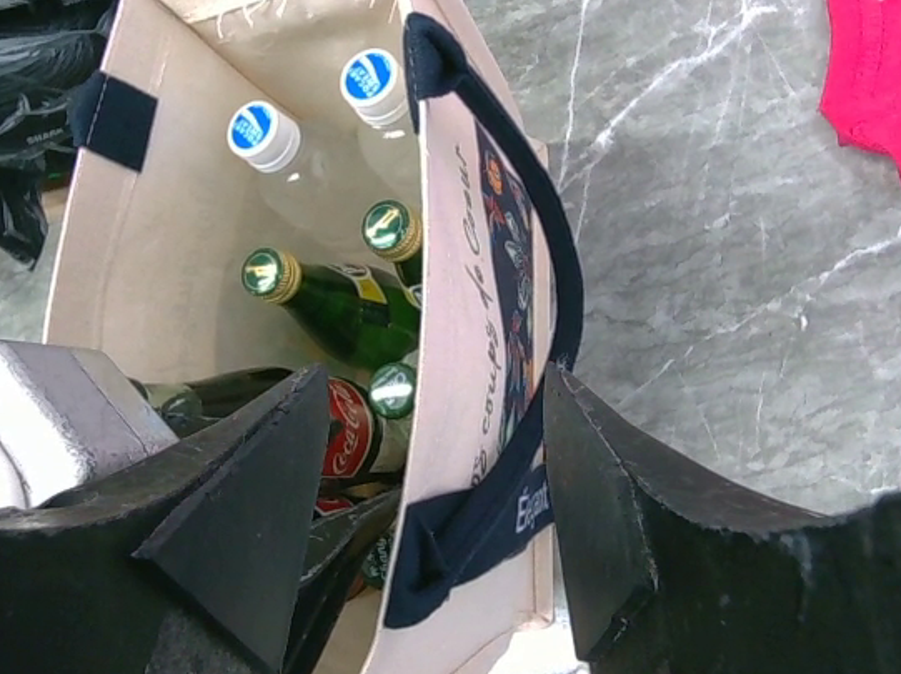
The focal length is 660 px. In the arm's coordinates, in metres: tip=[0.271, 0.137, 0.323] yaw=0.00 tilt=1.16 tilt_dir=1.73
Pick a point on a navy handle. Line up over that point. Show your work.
Navy handle: at (460, 535)
Spot straight below the gripper: (623, 442)
Offset right in the image ≈ -0.026 m
Offset up in the image ≈ -0.040 m
Image right, in the arm's axes = (cos(yaw), sin(yaw)) = (cos(0.00), sin(0.00)) = (1.000, 0.000)
Image up, in the arm's axes = (-sin(yaw), cos(yaw)) = (0.000, 1.000)
Move = offset right × image right + offset up × image up = -0.026 × (1.000, 0.000) + (-0.040) × (0.000, 1.000) = (-0.026, -0.040) m
Target = tip + move = (0.271, 0.137) + (-0.026, -0.040) = (0.245, 0.097) m
Distance to move = √((-0.026)² + (-0.040)²) = 0.048 m
Lined up before moving (within 0.02 m)? 0.048 ≥ 0.02, so no
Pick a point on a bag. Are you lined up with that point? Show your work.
Bag: at (260, 15)
Spot straight below the gripper: (623, 442)
Offset right in the image ≈ -0.131 m
Offset up in the image ≈ 0.197 m
Image right, in the arm's axes = (cos(yaw), sin(yaw)) = (cos(0.00), sin(0.00)) = (1.000, 0.000)
Image up, in the arm's axes = (-sin(yaw), cos(yaw)) = (0.000, 1.000)
Move = offset right × image right + offset up × image up = -0.131 × (1.000, 0.000) + 0.197 × (0.000, 1.000) = (-0.131, 0.197) m
Target = tip + move = (0.271, 0.137) + (-0.131, 0.197) = (0.140, 0.334) m
Distance to move = √((-0.131)² + 0.197²) = 0.237 m
Lined up (within 0.02 m)? 0.237 ≥ 0.02, so no
